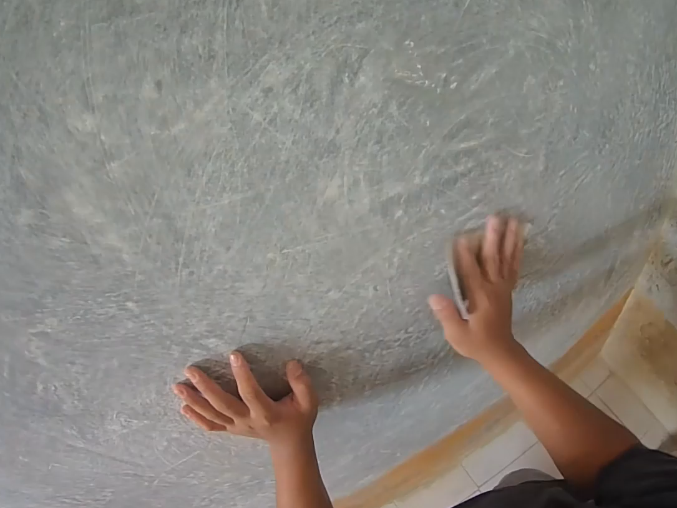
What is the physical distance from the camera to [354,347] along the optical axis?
41.9 cm

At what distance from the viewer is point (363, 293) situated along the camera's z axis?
365mm

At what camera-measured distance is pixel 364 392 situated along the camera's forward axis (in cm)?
50.7

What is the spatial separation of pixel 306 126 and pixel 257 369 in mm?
245

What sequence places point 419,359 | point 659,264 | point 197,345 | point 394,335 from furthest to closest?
point 659,264 → point 419,359 → point 394,335 → point 197,345

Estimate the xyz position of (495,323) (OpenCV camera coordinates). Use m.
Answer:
(0.178, 0.080, 0.408)

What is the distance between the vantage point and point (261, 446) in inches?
19.06

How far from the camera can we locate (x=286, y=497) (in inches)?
15.10

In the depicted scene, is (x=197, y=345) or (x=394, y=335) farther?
(x=394, y=335)

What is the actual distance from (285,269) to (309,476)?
263mm

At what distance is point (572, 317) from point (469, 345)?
1.772ft

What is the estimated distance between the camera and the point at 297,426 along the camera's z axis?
386mm

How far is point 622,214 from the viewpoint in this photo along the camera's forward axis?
547 millimetres

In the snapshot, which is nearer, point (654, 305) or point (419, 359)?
point (419, 359)

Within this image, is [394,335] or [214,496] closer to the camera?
[394,335]

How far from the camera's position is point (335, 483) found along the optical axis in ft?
2.523

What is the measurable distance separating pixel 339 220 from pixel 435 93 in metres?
0.121

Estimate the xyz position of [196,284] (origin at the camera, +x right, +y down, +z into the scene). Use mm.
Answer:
(-106, 22, 272)

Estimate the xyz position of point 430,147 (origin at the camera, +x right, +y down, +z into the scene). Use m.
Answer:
(0.072, -0.084, 0.289)

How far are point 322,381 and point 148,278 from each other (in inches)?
9.87

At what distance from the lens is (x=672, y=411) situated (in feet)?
3.022

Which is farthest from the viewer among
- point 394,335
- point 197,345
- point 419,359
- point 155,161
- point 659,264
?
point 659,264

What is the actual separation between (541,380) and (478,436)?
99.1 centimetres
